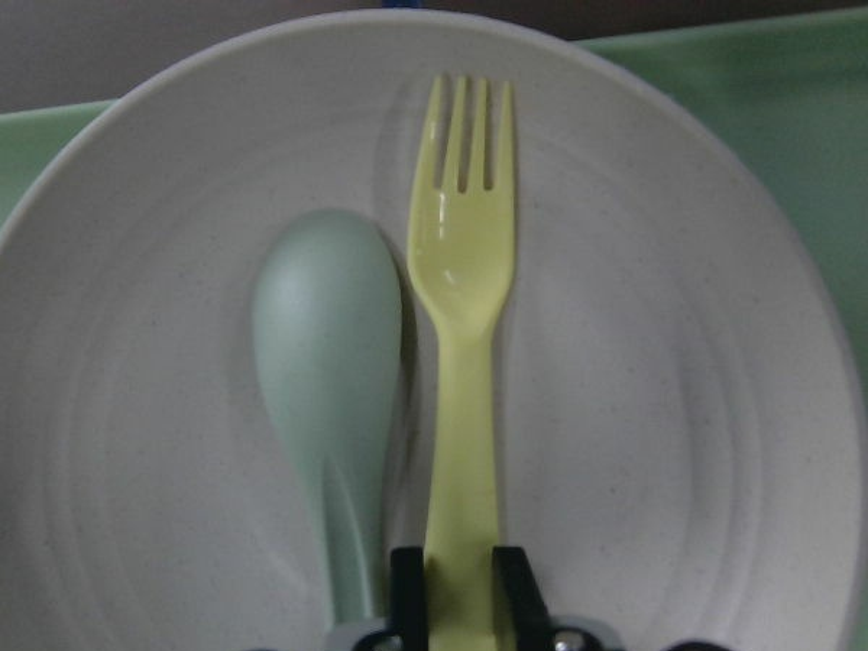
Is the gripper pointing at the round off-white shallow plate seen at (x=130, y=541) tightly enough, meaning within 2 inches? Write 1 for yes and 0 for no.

0

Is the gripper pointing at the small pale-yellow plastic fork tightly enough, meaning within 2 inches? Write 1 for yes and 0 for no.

0

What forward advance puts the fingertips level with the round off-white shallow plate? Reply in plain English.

Moving straight along its axis, the tool tip reaches the level of the round off-white shallow plate after 0.4 inches.

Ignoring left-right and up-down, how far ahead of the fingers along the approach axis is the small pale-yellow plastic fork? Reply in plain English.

Only counting the approach direction, the small pale-yellow plastic fork is forward of the fingertip plane by 0.4 inches.

